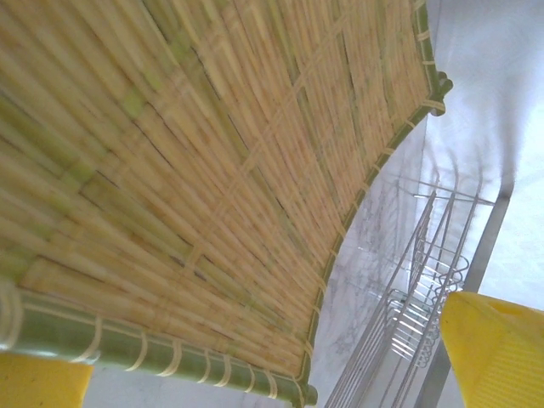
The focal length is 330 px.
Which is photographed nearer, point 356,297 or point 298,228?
point 298,228

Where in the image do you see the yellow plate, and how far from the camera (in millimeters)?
(213, 170), 107 millimeters

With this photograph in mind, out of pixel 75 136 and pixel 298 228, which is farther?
pixel 298 228

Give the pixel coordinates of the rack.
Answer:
[408, 315]

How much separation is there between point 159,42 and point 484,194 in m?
0.48

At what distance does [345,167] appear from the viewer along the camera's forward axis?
189 millimetres

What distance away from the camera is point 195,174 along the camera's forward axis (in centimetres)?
10.1

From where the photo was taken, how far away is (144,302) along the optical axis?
9.1 centimetres

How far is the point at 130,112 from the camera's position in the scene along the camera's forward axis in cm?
7.6

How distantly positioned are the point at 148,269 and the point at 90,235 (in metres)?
0.02

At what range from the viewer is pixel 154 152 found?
8.5 cm

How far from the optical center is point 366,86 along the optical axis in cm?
18.1

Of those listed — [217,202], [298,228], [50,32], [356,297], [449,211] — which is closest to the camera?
[50,32]

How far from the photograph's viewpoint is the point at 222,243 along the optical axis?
0.12 metres

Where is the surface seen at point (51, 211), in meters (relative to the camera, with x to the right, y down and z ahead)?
(-0.044, 0.002, 0.066)

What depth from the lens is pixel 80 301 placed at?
0.07 m

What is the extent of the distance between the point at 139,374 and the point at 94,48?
126 millimetres

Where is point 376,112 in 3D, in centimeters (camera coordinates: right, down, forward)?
(6.3, -5.4, 19.9)

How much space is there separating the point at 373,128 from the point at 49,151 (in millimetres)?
177
